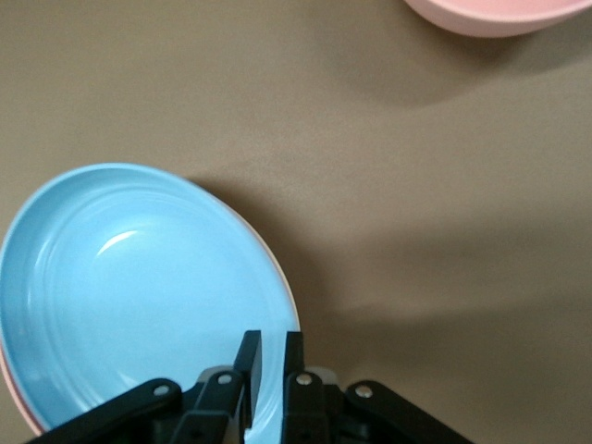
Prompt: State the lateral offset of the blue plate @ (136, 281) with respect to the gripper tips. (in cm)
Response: left: 9.1

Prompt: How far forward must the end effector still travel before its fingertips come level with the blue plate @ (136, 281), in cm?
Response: 6.4

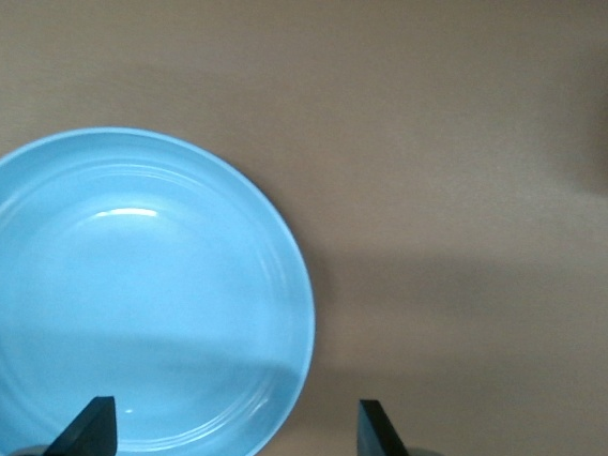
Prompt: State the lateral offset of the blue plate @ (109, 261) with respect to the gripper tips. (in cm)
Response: left: 7.5

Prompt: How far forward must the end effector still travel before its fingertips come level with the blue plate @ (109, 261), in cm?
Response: 6.9

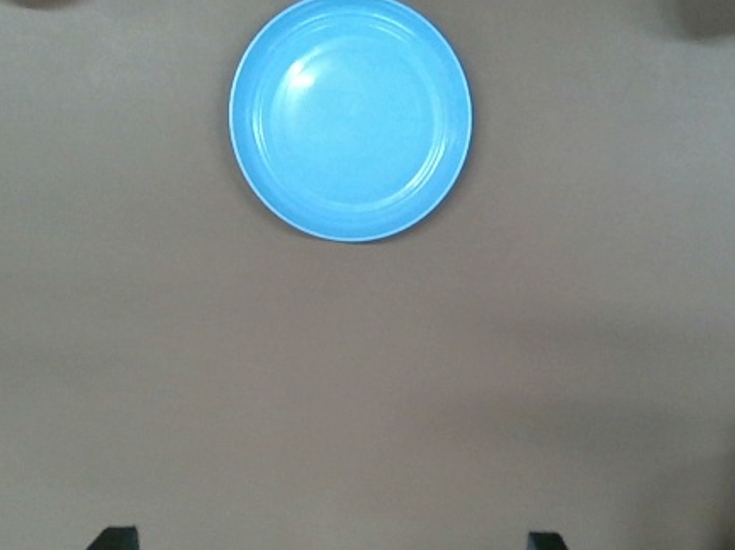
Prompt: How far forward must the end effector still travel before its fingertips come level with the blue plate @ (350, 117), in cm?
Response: 41.3

